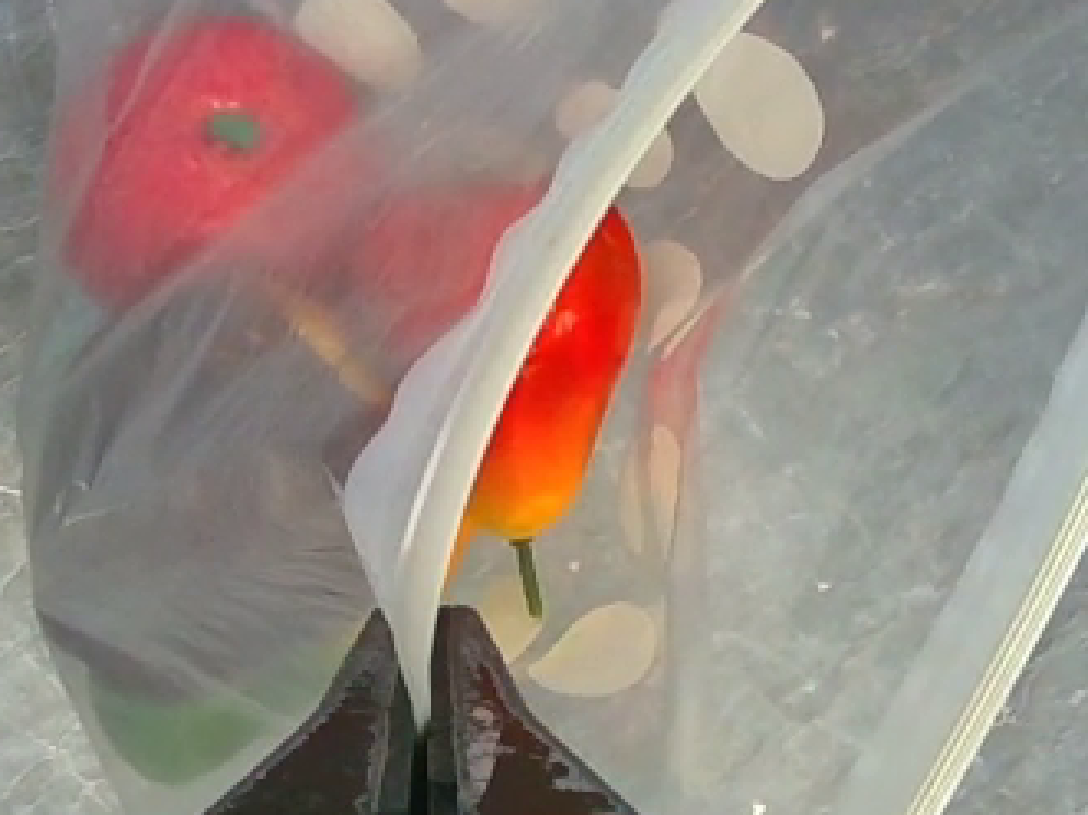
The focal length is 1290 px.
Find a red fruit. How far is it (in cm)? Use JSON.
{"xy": [208, 116], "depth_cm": 32.4}
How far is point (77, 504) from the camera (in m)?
0.34
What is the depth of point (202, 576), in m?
0.32
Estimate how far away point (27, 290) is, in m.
0.34
